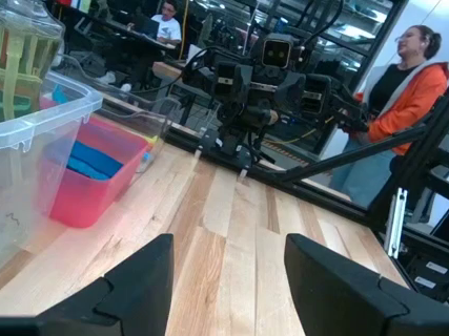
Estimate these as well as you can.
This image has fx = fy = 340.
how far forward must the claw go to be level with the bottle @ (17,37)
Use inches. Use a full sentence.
Measured along the approach axis, the fingertips are short of the bottle @ (17,37) by 6.5 in.
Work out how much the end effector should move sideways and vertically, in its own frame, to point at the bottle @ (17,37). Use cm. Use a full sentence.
It's 14.1 cm to the left and 7.7 cm up in the gripper's frame.
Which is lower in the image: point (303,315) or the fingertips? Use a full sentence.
In the image, point (303,315) appears lower than the fingertips.
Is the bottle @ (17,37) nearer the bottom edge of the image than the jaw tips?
No.
